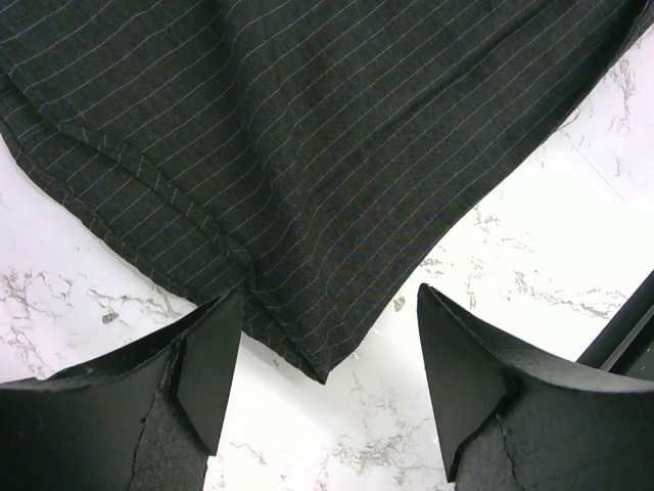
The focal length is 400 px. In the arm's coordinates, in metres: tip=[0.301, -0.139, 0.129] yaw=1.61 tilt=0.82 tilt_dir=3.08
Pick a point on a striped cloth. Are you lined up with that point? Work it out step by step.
Striped cloth: pixel (289, 148)
Spot straight below the gripper: (316, 270)
Gap right in the image ≈ -0.014 m
Gap up in the image ≈ 0.069 m
Image right, in the arm's axes = (cos(yaw), sin(yaw)) = (cos(1.61), sin(1.61)) = (-0.039, 0.999)
Image up, in the arm's axes = (-sin(yaw), cos(yaw)) = (-0.999, -0.039)
Move = gap right · image right + gap up · image up = -0.014 · (-0.039, 0.999) + 0.069 · (-0.999, -0.039) = (-0.068, -0.017) m
Target = tip + move = (0.301, -0.139) + (-0.068, -0.017) = (0.233, -0.156) m
Distance to move = √((-0.068)² + (-0.017)²) = 0.070 m
Lined up (within 0.02 m)? 0.070 ≥ 0.02, so no
